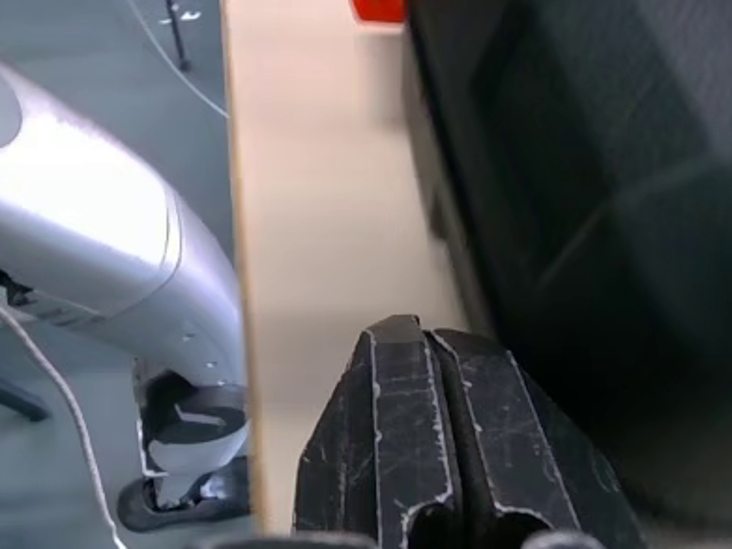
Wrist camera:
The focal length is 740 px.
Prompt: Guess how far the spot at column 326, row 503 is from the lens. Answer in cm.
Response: 6.3

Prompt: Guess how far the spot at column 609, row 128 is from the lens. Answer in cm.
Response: 9.0

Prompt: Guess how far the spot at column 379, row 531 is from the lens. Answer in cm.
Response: 5.9

